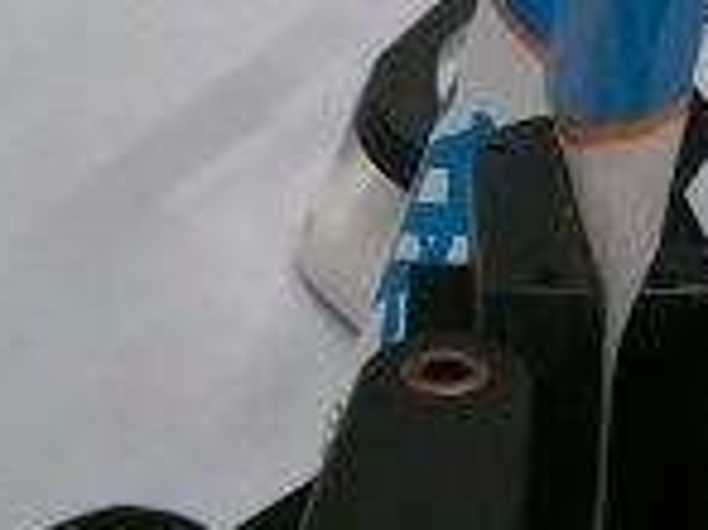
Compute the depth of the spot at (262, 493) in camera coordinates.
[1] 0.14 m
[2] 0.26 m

2

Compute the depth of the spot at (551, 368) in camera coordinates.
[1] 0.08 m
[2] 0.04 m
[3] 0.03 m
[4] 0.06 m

1

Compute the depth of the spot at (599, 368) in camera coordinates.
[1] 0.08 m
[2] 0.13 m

1

